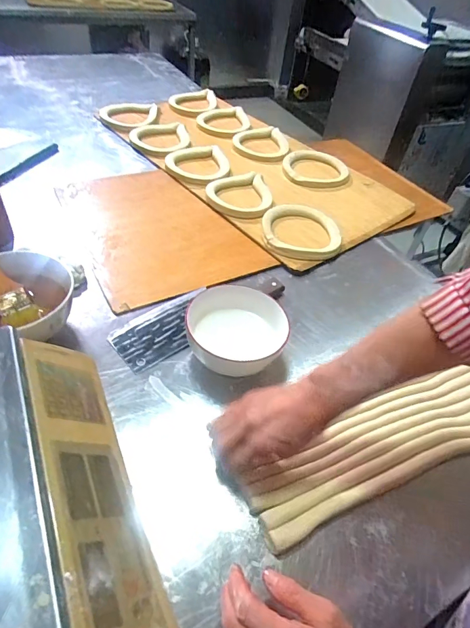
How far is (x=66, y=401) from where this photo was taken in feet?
1.398

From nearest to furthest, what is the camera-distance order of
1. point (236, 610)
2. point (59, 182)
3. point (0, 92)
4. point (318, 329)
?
point (236, 610), point (318, 329), point (59, 182), point (0, 92)

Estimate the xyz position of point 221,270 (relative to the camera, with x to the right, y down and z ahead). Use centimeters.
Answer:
(-2.3, -7.7, 69.4)

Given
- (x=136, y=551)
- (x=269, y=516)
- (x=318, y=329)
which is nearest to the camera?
(x=136, y=551)

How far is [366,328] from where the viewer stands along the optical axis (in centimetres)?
64.6

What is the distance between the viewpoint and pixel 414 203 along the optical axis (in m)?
0.907

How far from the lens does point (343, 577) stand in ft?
1.280

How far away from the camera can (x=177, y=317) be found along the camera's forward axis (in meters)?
0.602

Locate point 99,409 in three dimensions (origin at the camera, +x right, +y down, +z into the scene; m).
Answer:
(-0.158, 0.111, 0.456)

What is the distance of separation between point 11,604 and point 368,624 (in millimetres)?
309

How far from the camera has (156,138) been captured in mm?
1037

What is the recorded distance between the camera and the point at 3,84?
1252mm

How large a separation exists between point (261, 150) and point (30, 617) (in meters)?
1.075

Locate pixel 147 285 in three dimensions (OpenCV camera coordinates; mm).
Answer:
(-145, -48, 652)

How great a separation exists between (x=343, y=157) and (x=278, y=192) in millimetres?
291

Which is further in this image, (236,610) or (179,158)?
(179,158)

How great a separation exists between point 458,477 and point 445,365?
230 mm

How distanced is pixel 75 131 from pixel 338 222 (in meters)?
0.768

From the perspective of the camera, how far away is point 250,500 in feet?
1.373

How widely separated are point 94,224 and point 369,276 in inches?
20.93

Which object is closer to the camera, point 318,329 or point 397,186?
point 318,329

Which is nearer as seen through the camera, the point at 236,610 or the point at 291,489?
the point at 236,610

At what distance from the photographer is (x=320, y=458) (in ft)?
1.482
